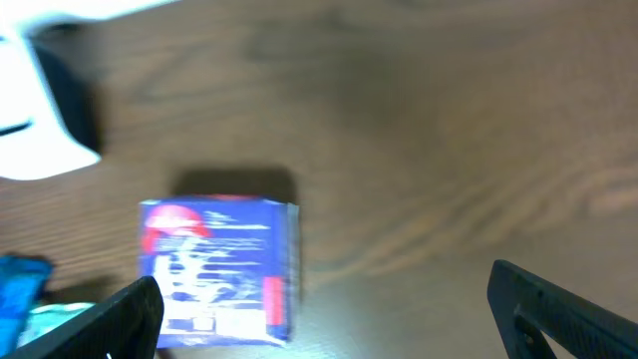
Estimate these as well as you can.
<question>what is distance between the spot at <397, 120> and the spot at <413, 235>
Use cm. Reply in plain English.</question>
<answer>11.8 cm</answer>
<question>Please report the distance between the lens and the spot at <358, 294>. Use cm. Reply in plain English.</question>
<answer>The depth is 30.9 cm.</answer>
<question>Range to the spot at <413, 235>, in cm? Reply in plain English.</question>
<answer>I'd say 31.5 cm.</answer>
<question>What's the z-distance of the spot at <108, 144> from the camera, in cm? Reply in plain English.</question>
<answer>That's 34.7 cm.</answer>
